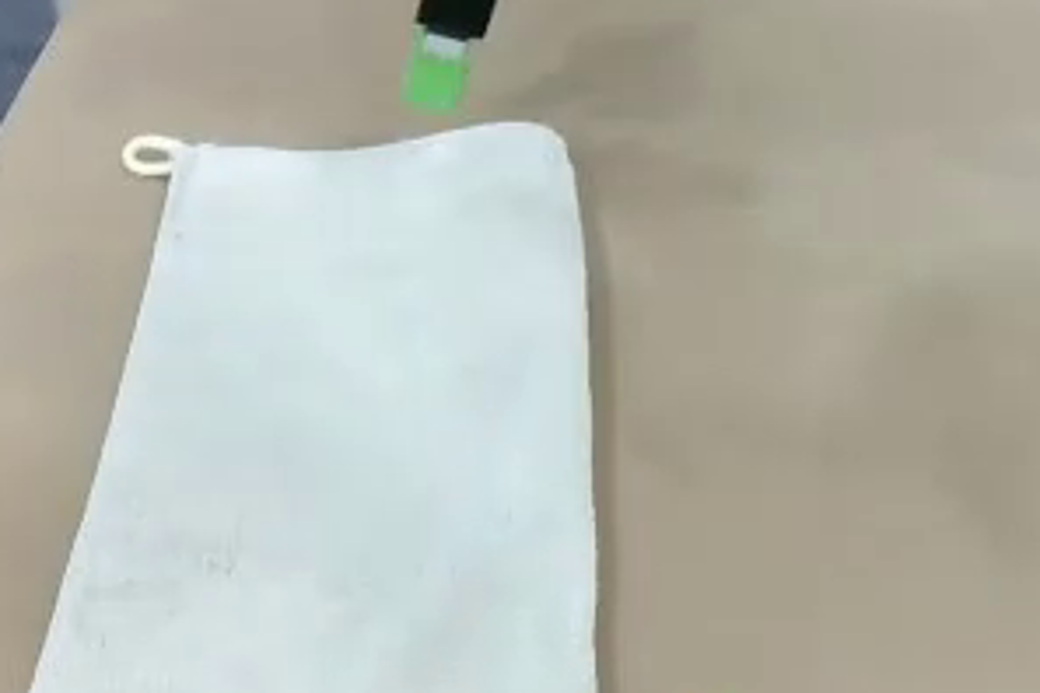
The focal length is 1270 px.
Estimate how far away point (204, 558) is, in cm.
42.6
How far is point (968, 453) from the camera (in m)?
0.446
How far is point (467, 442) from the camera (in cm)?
45.6
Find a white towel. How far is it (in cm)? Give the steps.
Location: (337, 551)
Edge pixels: (90, 506), (594, 528)
Span in pixels = √((594 − 90)² + (528 − 506)²) = 504 px
Actual span ≈ 17.7 cm
Distance from the camera = focal length × actual span / span in pixels = 1270 × 17.7 / 504 = 44.6 cm
